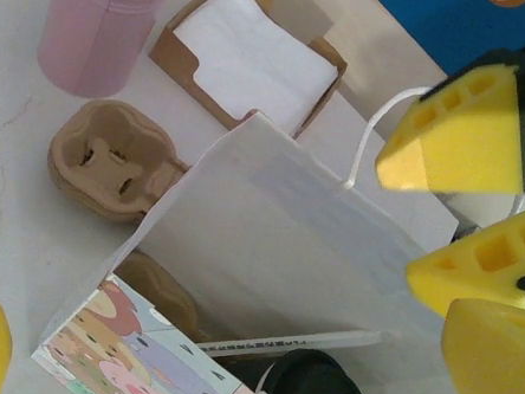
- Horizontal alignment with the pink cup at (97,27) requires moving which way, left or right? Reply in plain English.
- Left, that's it.
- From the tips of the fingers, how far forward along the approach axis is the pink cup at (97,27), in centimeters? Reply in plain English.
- 36.2 cm in the pointing direction.
